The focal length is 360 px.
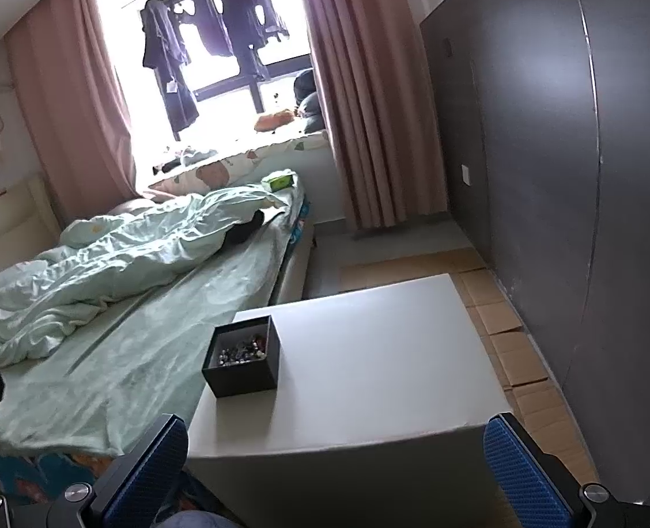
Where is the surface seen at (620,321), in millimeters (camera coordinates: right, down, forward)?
(581, 87, 512)

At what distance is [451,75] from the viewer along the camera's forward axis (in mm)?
1349

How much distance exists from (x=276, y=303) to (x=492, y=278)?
35.39 inches

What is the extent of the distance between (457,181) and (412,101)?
0.483 metres

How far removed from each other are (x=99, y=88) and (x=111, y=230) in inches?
39.76

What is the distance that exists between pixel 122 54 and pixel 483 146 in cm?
232.7

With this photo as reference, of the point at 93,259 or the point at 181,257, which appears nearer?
the point at 181,257

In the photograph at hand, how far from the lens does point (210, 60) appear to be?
8.147 ft

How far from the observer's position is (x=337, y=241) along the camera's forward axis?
2064 mm

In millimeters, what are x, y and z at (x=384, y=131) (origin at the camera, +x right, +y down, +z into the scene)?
(301, -701, 1755)

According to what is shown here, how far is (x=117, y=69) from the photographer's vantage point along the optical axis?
5.824 ft

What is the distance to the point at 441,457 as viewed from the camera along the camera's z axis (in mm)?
366

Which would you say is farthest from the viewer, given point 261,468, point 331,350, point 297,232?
point 297,232

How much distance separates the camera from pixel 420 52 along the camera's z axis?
1.607 meters

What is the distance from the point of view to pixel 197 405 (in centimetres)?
48.8

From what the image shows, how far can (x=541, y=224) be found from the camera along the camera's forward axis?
0.854 m

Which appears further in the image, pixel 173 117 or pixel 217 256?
pixel 173 117

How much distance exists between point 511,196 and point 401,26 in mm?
1154

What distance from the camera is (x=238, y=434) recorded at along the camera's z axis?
0.418 metres

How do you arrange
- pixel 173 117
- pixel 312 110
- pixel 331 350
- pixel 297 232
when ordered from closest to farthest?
pixel 331 350 < pixel 297 232 < pixel 312 110 < pixel 173 117

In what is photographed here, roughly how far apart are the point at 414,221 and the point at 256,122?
1396 mm

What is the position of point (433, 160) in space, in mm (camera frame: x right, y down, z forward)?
(582, -579, 1833)

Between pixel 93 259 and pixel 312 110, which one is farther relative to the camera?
pixel 312 110
